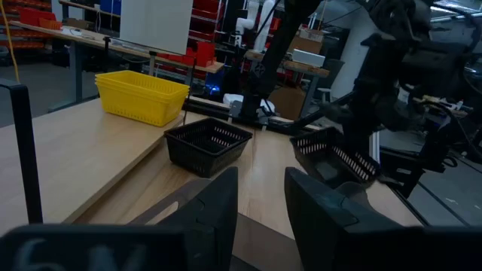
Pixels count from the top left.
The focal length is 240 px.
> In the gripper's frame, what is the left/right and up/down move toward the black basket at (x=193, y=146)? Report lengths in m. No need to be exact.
0.09 left and 0.10 down
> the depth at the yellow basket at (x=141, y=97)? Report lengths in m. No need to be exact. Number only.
0.46
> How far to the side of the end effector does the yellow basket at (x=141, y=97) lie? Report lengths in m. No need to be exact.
0.21 left
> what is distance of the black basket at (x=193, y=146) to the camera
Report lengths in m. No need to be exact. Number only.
0.41
